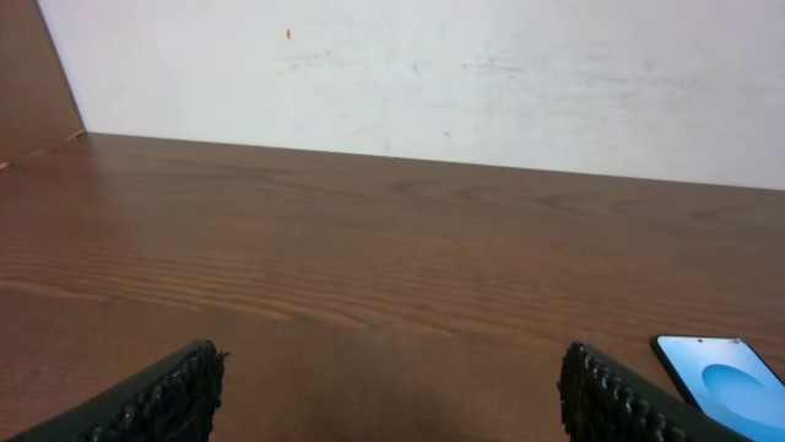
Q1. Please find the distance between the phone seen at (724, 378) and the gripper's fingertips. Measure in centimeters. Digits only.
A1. 32.1

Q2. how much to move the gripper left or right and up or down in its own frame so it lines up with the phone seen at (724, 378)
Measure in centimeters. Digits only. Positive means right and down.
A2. [24.2, 15.9]

